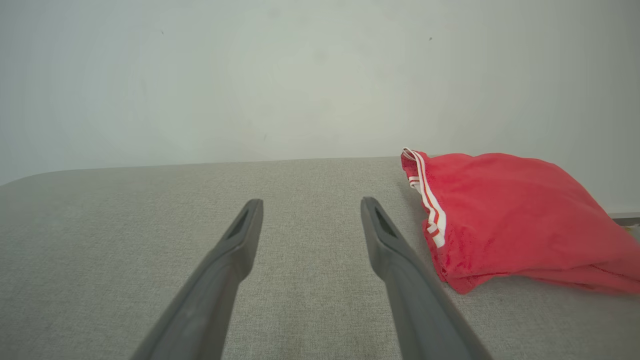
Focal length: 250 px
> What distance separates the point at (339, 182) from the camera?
37.7 centimeters
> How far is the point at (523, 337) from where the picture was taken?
18.3 centimeters
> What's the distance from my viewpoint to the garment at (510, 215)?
22.3 centimeters
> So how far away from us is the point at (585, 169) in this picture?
64.7 centimeters
